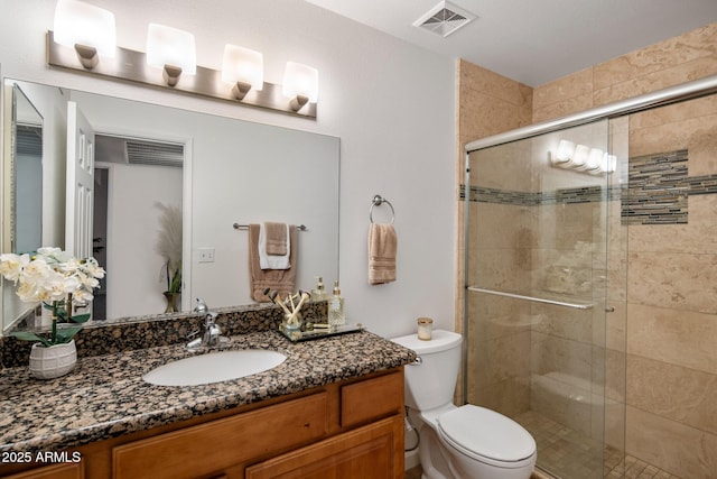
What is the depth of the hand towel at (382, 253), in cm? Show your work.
Endpoints: (382, 223), (382, 284)
Actual size: about 31.2 cm
Apparent size = 284 - 223 = 61 px
Focal length: about 360 px
Depth = focal length * actual size / apparent size = 360 * 31.2 / 61 = 184.1 cm
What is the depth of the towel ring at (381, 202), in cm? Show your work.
Endpoints: (374, 195), (374, 222)
Actual size: about 14.4 cm
Apparent size = 222 - 195 = 27 px
Depth = focal length * actual size / apparent size = 360 * 14.4 / 27 = 192.0 cm
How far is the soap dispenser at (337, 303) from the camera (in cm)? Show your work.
Endpoints: (337, 280), (337, 326)
Actual size: about 21.5 cm
Apparent size = 326 - 280 = 46 px
Depth = focal length * actual size / apparent size = 360 * 21.5 / 46 = 168.3 cm
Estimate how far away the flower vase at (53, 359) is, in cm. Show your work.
Endpoints: (29, 360), (77, 360)
Actual size: about 14.0 cm
Apparent size = 77 - 29 = 48 px
Depth = focal length * actual size / apparent size = 360 * 14.0 / 48 = 105.0 cm
